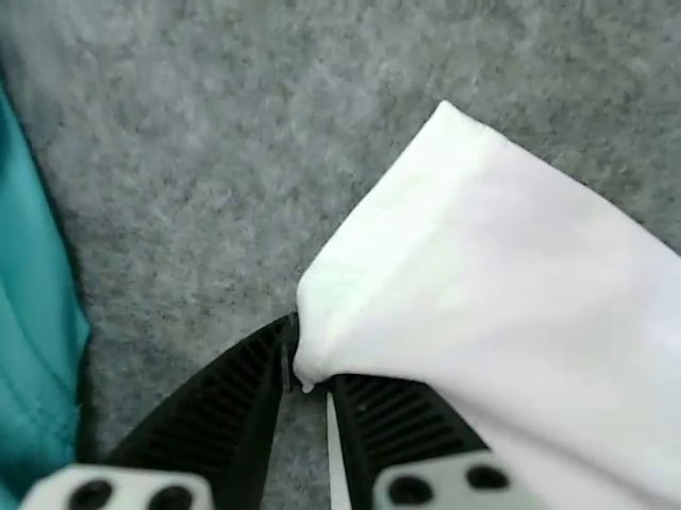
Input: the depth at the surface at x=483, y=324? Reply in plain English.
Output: Somewhere near 120 mm.
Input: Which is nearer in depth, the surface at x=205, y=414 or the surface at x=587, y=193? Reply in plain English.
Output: The surface at x=205, y=414 is nearer.
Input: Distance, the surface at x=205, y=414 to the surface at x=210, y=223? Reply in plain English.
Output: Roughly 49 mm.
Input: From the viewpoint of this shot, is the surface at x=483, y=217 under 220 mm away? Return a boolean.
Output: true
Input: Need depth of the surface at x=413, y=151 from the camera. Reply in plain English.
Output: 122 mm from the camera.
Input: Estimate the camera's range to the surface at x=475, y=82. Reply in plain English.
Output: Approximately 122 mm.
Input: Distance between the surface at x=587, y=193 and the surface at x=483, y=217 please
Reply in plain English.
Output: Straight line: 28 mm.
